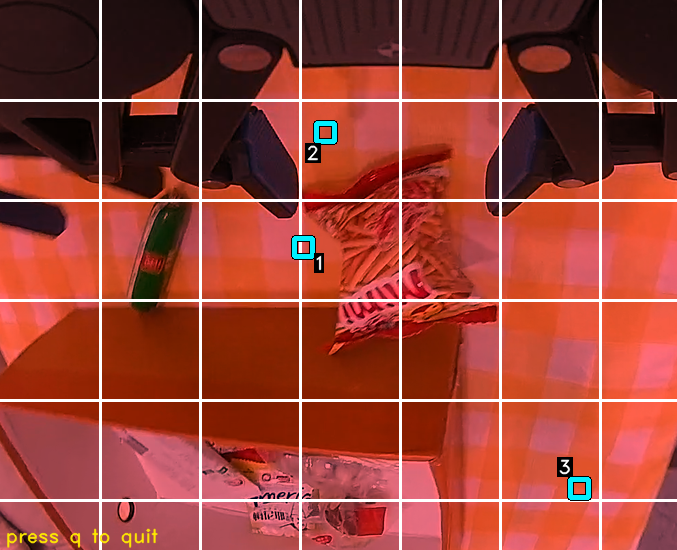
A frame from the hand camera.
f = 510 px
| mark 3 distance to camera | 0.31 metres |
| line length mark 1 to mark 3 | 0.25 metres |
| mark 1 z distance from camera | 0.29 metres |
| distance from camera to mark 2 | 0.26 metres |
